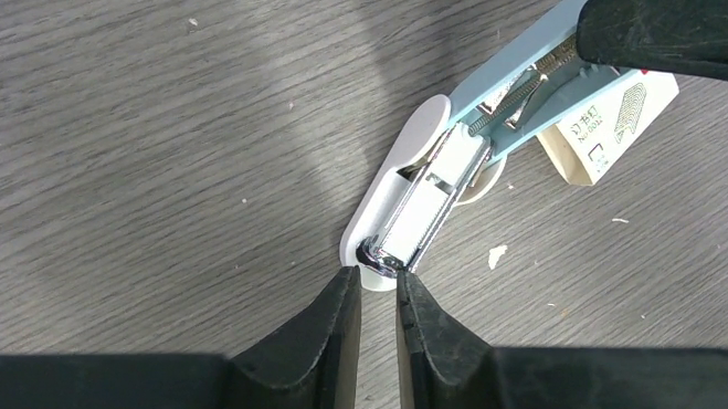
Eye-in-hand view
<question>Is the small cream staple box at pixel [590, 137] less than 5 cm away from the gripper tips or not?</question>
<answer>No</answer>
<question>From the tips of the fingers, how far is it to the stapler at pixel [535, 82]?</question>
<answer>About 0.075 m.</answer>
